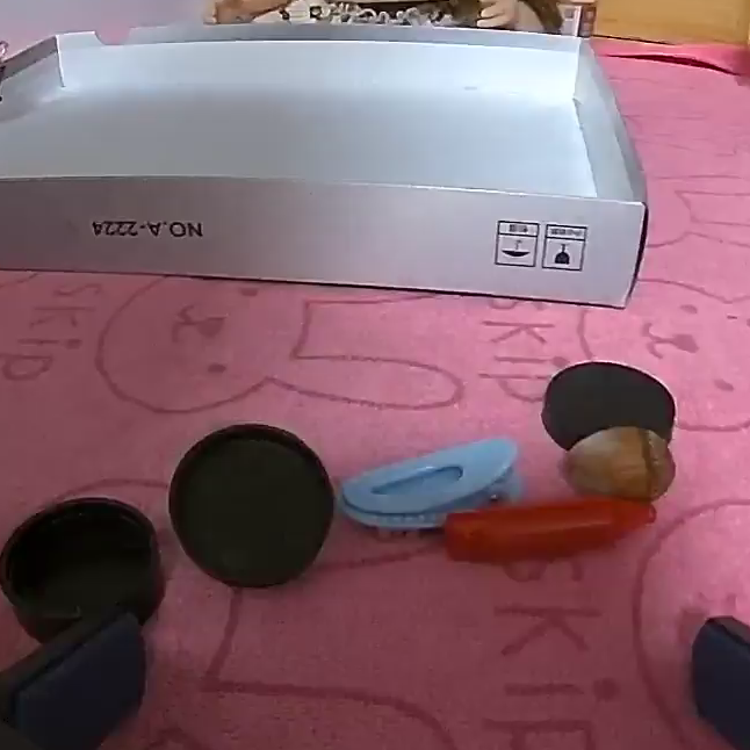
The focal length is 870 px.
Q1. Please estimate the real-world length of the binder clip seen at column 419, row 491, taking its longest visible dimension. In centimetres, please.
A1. roughly 4 centimetres

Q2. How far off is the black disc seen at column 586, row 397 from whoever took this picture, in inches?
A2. roughly 9 inches

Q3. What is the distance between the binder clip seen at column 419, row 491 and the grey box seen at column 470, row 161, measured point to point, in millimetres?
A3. roughly 209 millimetres

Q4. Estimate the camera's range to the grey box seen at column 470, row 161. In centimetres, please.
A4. roughly 35 centimetres

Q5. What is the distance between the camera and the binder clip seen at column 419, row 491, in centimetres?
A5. roughly 18 centimetres

